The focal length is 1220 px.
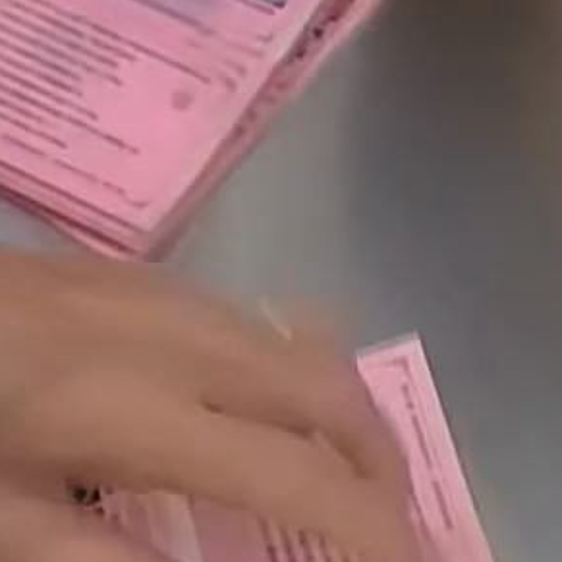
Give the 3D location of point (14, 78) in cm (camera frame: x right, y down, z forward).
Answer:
(-9.3, -7.1, 43.8)

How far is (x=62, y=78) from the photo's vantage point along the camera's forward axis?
0.436 meters

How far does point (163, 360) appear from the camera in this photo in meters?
0.274

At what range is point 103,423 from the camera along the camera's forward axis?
26.3cm

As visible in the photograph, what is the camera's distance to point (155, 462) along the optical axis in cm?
26.1

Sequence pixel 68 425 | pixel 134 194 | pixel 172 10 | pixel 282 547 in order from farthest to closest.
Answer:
pixel 172 10 → pixel 134 194 → pixel 282 547 → pixel 68 425

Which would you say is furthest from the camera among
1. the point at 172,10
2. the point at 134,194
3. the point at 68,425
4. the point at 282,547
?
the point at 172,10

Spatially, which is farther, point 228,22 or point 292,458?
point 228,22

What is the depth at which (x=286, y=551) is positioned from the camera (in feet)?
1.216

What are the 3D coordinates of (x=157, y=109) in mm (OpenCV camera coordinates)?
(-42, -59, 427)

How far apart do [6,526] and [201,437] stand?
0.172ft

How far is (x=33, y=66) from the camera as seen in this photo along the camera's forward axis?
1.442 feet

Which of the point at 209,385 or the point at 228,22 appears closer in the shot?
the point at 209,385

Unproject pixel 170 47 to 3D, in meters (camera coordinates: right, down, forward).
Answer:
(-0.039, -0.084, 0.443)

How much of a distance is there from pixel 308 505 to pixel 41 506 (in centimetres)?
6.3

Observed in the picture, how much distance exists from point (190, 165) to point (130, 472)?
178 mm

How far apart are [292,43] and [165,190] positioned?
0.259ft

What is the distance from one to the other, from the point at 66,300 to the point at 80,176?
5.66 inches

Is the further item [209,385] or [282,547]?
[282,547]

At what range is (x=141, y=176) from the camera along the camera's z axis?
1.364ft

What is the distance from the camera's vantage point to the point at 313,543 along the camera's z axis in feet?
1.214

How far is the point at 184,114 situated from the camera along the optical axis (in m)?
0.427
